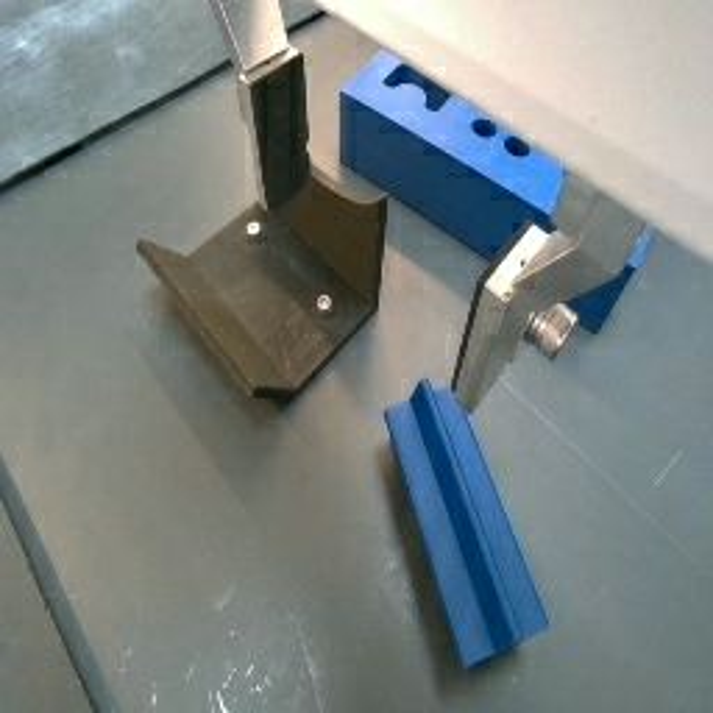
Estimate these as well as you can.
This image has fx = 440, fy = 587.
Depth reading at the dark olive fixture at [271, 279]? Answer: The depth is 30.4 cm.
